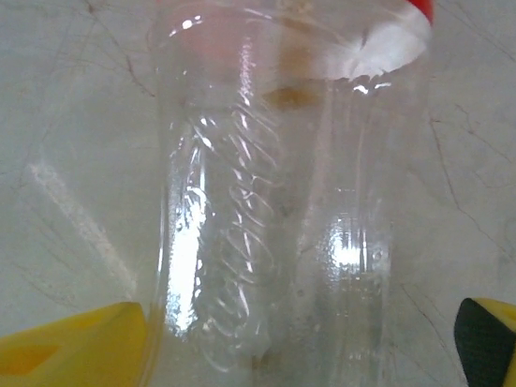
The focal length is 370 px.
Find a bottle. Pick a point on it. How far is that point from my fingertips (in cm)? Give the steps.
Where the fingertips would meet: at (301, 320), depth ≈ 9.3 cm
Bottle: at (309, 212), depth ≈ 11.0 cm
Forward = object depth - fingertip depth = 11.0 - 9.3 = 1.7 cm
Right of the fingertips ≈ 0.3 cm
Down from the fingertips ≈ -2.6 cm
Straight-line distance = √(forward² + right² + down²) = √(1.7² + 0.3² + (-2.6)²) = 3.1 cm
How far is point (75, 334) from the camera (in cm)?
7.3
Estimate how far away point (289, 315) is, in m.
0.110
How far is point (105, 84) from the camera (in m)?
0.113
